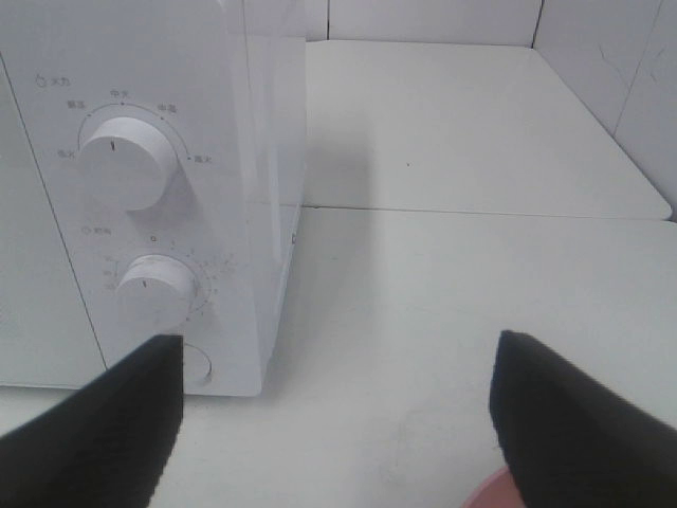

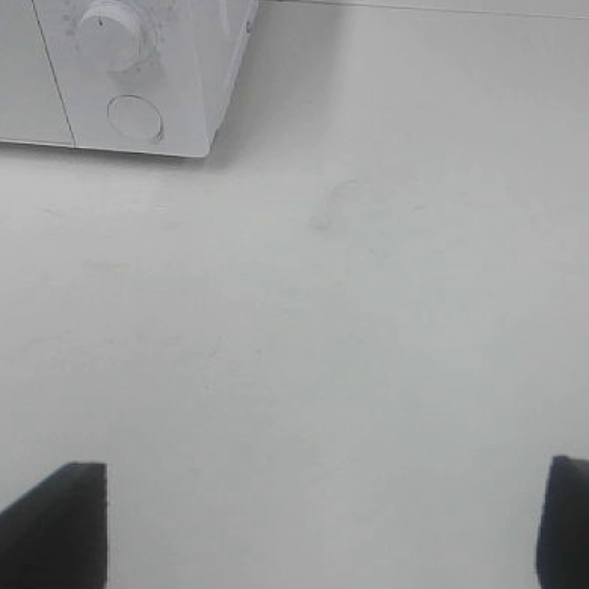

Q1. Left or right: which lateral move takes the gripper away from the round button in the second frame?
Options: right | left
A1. right

